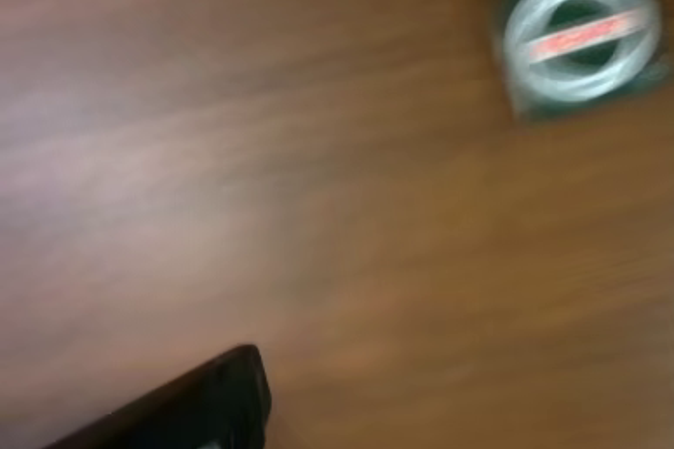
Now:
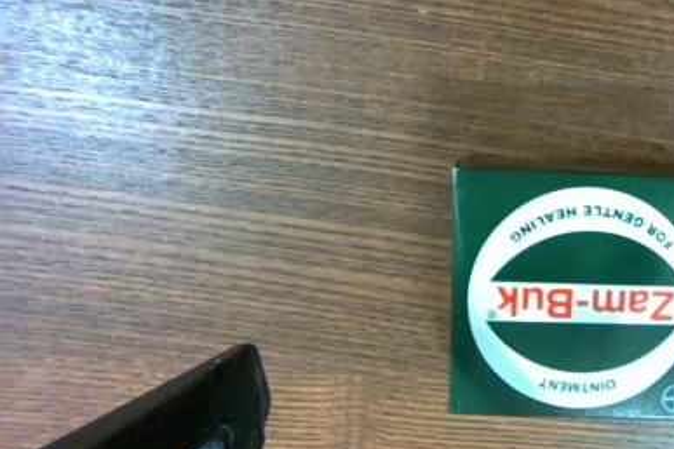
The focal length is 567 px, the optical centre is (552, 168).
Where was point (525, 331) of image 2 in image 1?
[554, 61]
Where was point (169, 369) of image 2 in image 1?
[378, 171]
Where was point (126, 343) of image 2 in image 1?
[352, 163]
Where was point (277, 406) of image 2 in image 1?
[441, 174]
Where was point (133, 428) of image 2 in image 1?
on the gripper
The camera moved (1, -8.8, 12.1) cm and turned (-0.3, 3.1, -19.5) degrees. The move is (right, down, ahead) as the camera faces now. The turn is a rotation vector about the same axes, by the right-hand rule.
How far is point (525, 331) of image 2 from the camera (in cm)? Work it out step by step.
Match in image 1: (554, 61)
Lens distortion: small
Corrected for the turn = (554, 61) rotated by (0.3, -3.1, 19.5) degrees = (560, 60)
Disparity in y = 60 - 331 = -271 px
Pixels from centre = 60 - 168 = -108 px
Depth = (focal length · move down - pixels from centre · move ahead) / disparity = (567 · (-8.8) - (-108) · 12.1) / (-271) = (-4989.6 - (-1306.8)) / (-271) = -3682.8 / (-271) = 13.6 cm
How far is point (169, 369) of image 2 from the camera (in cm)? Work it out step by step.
Match in image 1: (378, 171)
Lens distortion: small
Corrected for the turn = (378, 171) rotated by (0.3, -3.1, 19.5) degrees = (354, 104)
Disparity in y = 104 - 369 = -265 px
Pixels from centre = 104 - 168 = -64 px
Depth = (focal length · move down - pixels from centre · move ahead) / disparity = (567 · (-8.8) - (-64) · 12.1) / (-265) = (-4989.6 - (-774.4)) / (-265) = -4215.2 / (-265) = 15.9 cm
